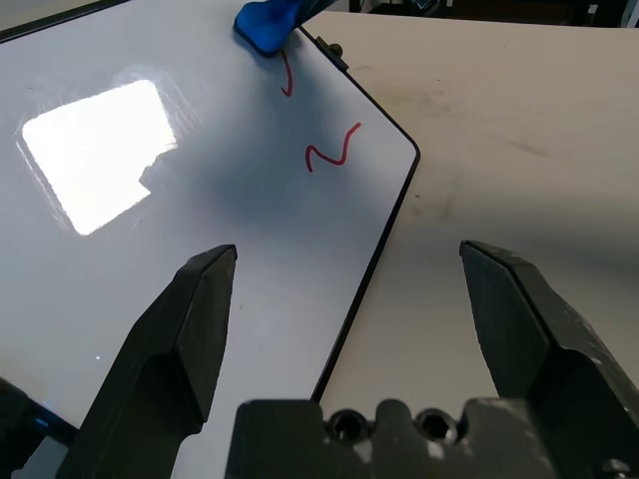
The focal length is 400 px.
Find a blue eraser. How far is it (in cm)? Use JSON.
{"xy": [265, 24], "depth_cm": 24.8}
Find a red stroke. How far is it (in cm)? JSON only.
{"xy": [312, 149], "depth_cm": 24.7}
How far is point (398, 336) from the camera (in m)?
0.203
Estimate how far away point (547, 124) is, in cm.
36.2
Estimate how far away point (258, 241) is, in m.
0.194
